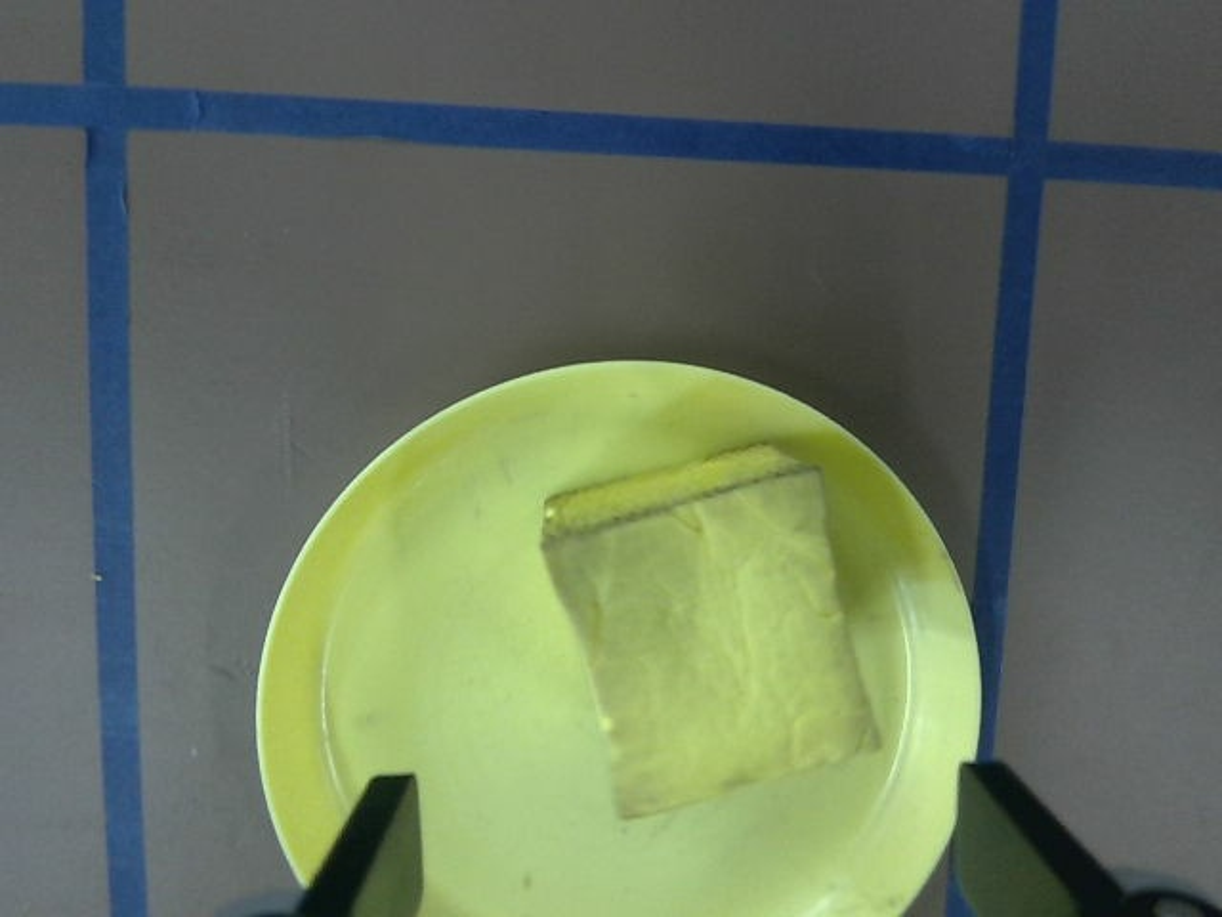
<question>If this photo were flipped horizontally, which side would the yellow plate at pixel (401, 631) be on, right or left?</question>
<answer>Right.</answer>
<question>If something struck the yellow plate at pixel (401, 631) on its right as seen in the photo, would the yellow plate at pixel (401, 631) move toward the middle or the edge of the frame?</question>
<answer>The edge.</answer>
